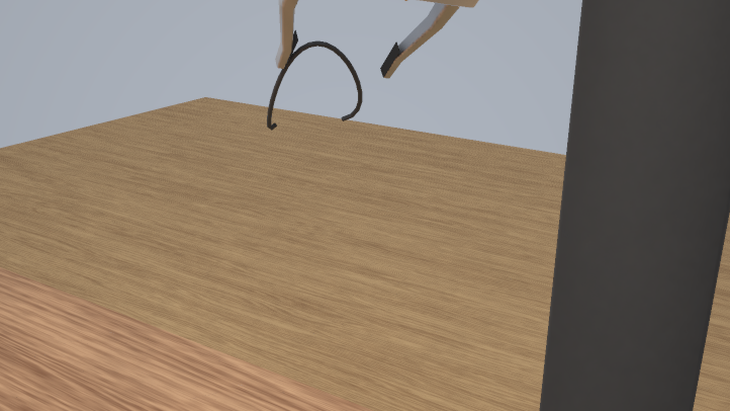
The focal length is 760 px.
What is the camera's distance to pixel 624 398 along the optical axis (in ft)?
0.975

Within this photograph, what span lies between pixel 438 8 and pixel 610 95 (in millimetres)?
382

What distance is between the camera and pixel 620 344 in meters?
0.291

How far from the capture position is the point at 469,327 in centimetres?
263.2

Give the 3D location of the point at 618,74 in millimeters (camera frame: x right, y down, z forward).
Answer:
(87, -45, 265)

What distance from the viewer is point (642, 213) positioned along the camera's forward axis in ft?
0.896

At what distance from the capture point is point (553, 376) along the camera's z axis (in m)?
0.319

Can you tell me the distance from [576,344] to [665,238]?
0.186 feet

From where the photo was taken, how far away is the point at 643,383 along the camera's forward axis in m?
0.294

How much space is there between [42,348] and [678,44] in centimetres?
64.5

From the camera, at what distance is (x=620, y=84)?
26.5 cm

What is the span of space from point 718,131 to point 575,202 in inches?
2.17

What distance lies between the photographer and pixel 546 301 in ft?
9.283

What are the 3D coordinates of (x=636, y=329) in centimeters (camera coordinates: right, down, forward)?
(10.2, 4.6, 28.7)

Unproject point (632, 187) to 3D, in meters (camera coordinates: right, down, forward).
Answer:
(0.094, -0.006, 0.272)

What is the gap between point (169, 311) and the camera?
2.705 metres

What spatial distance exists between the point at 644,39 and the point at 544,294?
2.721 metres

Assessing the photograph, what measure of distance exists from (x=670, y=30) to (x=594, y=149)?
0.048 metres
